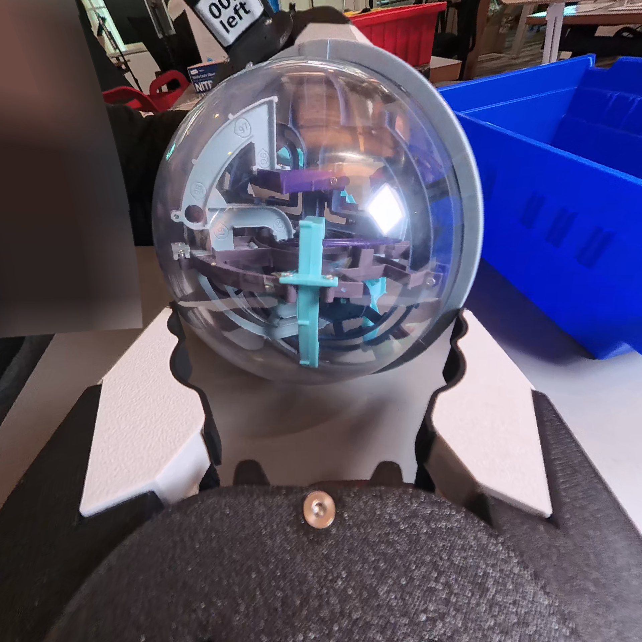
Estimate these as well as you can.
distance camera the red bin seen at x=399, y=27
A rough figure will do. 64 centimetres
Where along the depth axis is the maze ball seen at x=312, y=222, counting from the camera? A rough figure will do. 10 centimetres
The spot at x=253, y=280: more than 5 centimetres from the lens or not? yes
Give the depth of the blue bin seen at x=555, y=208 relative to the camera. A rough figure will do. 17 centimetres
Does the camera see the spot at x=635, y=303 from a shorter distance than the spot at x=273, y=263? no
Does the camera see the spot at x=506, y=461 at a greater distance than the spot at x=538, y=289? no
